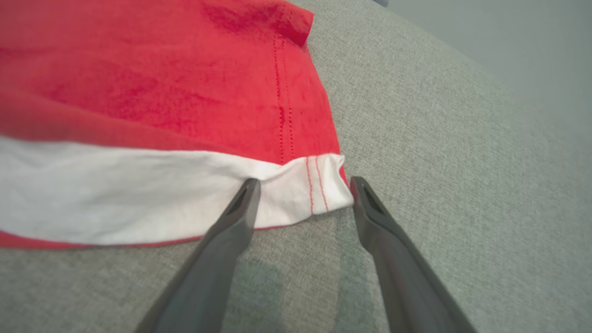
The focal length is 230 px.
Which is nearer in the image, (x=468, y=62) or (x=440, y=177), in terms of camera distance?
(x=440, y=177)

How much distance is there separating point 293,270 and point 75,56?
0.138 metres

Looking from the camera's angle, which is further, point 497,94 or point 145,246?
point 497,94

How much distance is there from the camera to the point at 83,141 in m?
0.089

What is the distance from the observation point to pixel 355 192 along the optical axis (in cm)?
9.5

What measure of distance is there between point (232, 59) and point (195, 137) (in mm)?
48

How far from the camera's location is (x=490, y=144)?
159 millimetres

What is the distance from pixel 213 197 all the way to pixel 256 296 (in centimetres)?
4.3

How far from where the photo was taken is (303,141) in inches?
4.41

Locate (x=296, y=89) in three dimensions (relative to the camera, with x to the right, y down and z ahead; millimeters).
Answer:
(1, -41, 121)

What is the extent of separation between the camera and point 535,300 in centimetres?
12.0

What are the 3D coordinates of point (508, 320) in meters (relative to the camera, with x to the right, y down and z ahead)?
(0.111, 0.080, 0.111)

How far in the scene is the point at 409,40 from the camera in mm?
192

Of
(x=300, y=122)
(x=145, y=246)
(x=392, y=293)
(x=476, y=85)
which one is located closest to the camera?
(x=392, y=293)

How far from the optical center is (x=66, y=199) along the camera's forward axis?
79 mm

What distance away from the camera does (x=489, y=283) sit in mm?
115

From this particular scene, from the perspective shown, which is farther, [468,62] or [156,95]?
[468,62]

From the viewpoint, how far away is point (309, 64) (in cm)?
13.2

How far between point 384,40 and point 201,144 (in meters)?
0.164

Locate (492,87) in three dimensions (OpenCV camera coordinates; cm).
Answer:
(17.9, -7.2, 19.9)

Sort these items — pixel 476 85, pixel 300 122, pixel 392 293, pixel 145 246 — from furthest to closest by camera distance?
pixel 476 85, pixel 300 122, pixel 145 246, pixel 392 293

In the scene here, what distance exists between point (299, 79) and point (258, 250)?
9.0 centimetres

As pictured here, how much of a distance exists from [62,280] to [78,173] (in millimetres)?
38
